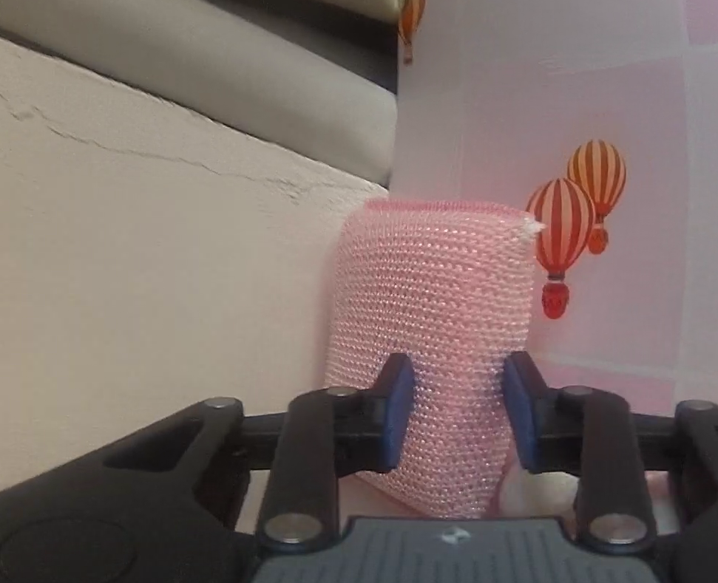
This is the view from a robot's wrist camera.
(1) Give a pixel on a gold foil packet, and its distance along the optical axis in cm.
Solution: No gold foil packet in view.
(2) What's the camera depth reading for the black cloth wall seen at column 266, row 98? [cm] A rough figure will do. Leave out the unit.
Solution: No black cloth wall visible.
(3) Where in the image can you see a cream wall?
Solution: column 78, row 244
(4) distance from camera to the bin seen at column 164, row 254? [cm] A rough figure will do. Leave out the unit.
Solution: Not in view.
